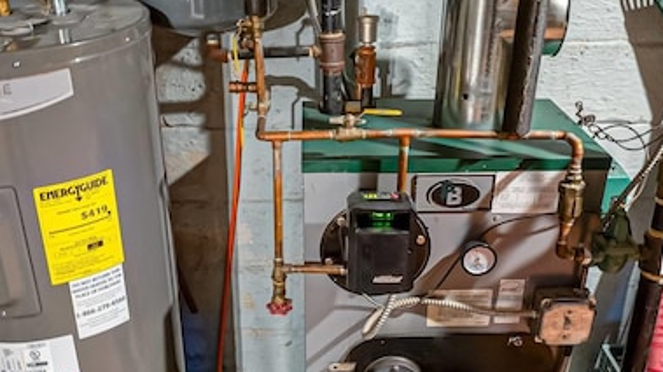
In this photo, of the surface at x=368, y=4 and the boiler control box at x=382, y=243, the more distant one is the surface at x=368, y=4.
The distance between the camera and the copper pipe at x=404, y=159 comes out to 1.45 m.
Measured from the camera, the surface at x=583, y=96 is 1.88 m away.
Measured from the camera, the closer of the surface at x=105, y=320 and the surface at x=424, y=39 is the surface at x=105, y=320.
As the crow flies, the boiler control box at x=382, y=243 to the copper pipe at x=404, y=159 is 0.14 m.
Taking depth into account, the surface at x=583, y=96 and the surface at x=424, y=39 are 0.36 m apart.
